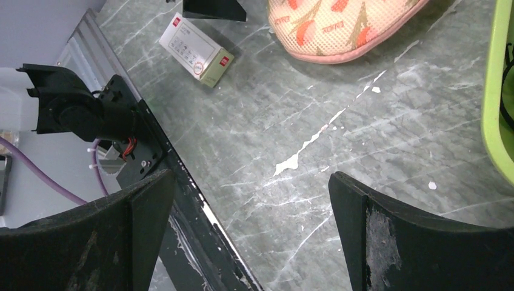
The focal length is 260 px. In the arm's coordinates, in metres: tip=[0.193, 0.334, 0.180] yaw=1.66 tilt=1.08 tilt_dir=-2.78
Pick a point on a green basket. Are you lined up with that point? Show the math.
Green basket: pixel (497, 131)
Going straight down, the gripper lands at: (323, 179)
Error right in the picture ≈ 0.136 m
Error up in the picture ≈ 0.031 m
Picture right, in the arm's axes = (cos(yaw), sin(yaw)) = (cos(1.66), sin(1.66)) = (-0.089, 0.996)
Picture up, in the arm's axes = (-sin(yaw), cos(yaw)) = (-0.996, -0.089)
Move = error right * picture right + error up * picture up = 0.136 * (-0.089, 0.996) + 0.031 * (-0.996, -0.089) = (-0.043, 0.133) m
New position = tip + move = (0.193, 0.334) + (-0.043, 0.133) = (0.150, 0.467) m
Length of the move = sqrt((-0.043)^2 + 0.133^2) = 0.140 m
Lined up (within 0.02 m)? 0.140 >= 0.02, so no
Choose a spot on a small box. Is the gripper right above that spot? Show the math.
Small box: pixel (204, 57)
Going straight down, the gripper lands at: (323, 179)
Error right in the picture ≈ -0.144 m
Error up in the picture ≈ 0.160 m
Picture right, in the arm's axes = (cos(yaw), sin(yaw)) = (cos(1.66), sin(1.66)) = (-0.089, 0.996)
Picture up, in the arm's axes = (-sin(yaw), cos(yaw)) = (-0.996, -0.089)
Move = error right * picture right + error up * picture up = -0.144 * (-0.089, 0.996) + 0.160 * (-0.996, -0.089) = (-0.147, -0.158) m
New position = tip + move = (0.193, 0.334) + (-0.147, -0.158) = (0.046, 0.176) m
Length of the move = sqrt((-0.147)^2 + (-0.158)^2) = 0.216 m
Lined up (within 0.02 m)? 0.216 >= 0.02, so no
